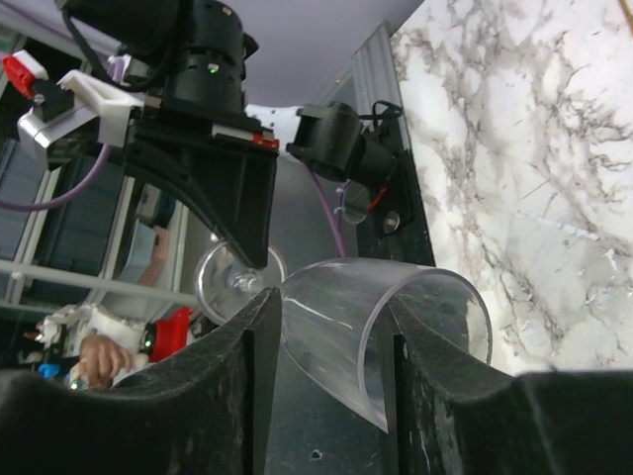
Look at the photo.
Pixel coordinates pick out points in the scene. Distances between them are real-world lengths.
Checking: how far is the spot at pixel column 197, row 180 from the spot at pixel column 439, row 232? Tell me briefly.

Roughly 30.4 centimeters in a straight line.

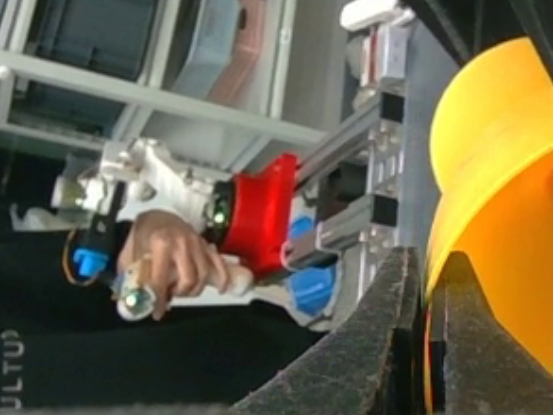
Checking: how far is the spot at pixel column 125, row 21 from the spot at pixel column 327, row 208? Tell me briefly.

Roughly 130.7 centimeters in a straight line.

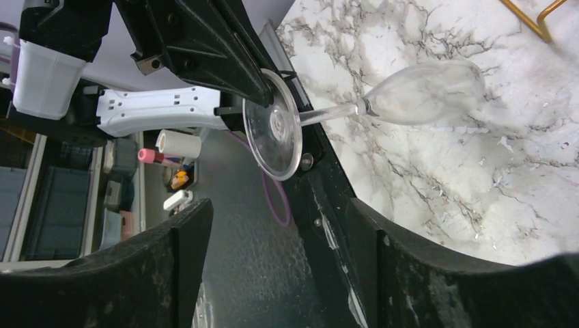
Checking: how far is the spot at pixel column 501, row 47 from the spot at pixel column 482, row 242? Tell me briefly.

Roughly 19.6 centimeters in a straight line.

